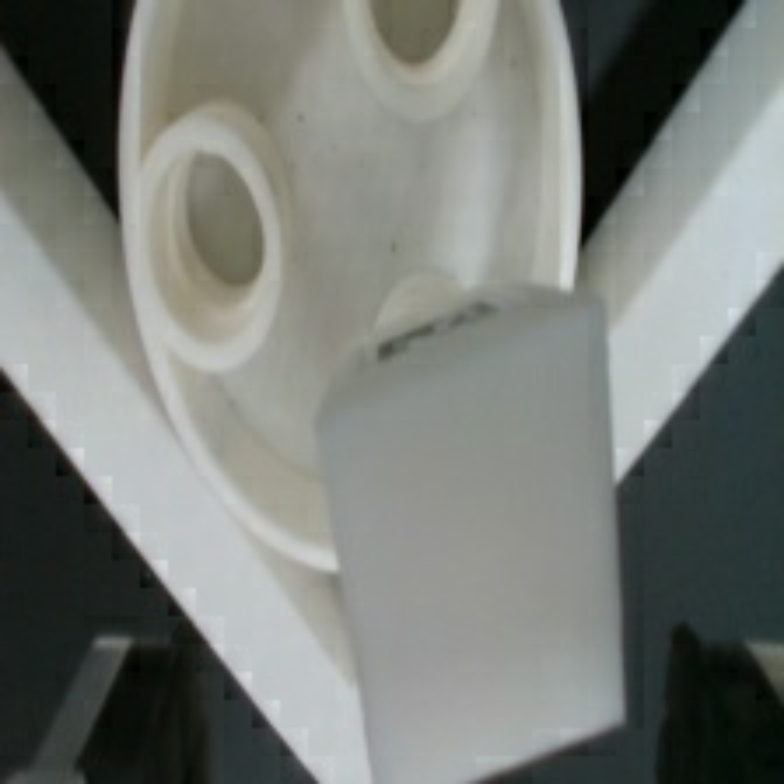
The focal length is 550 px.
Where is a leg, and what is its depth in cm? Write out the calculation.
Location: (474, 526)
Edges: (336, 544), (612, 528)
Span in the image = √((612 - 336)² + (544 - 528)²) = 276 px
Actual span ≈ 3.6 cm
Distance = focal length · actual span / span in the image = 550 · 3.6 / 276 = 7.2 cm
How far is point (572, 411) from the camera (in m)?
0.069
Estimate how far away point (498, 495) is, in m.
0.070
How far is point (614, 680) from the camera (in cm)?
7.8
